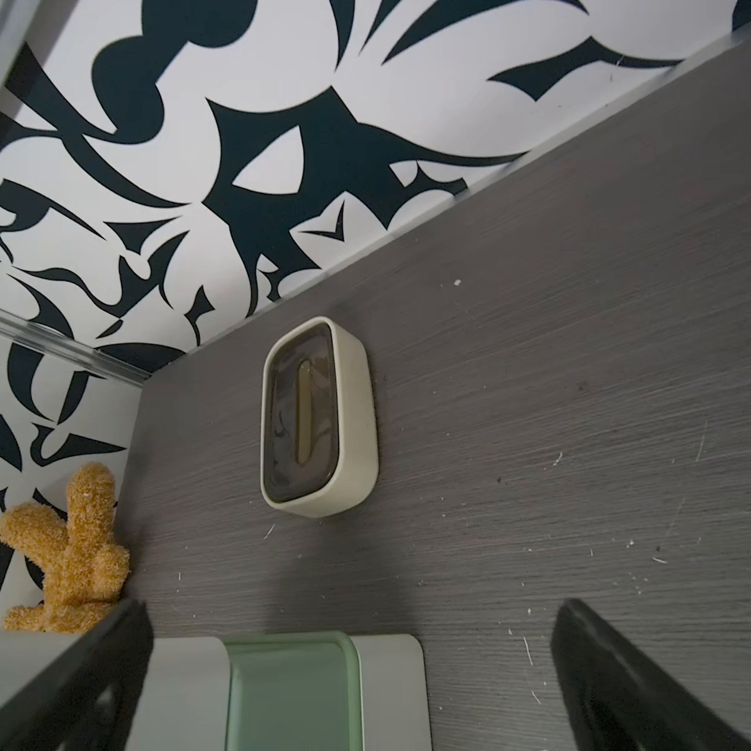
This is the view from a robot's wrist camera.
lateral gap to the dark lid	left by 62 millimetres
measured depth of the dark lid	445 millimetres
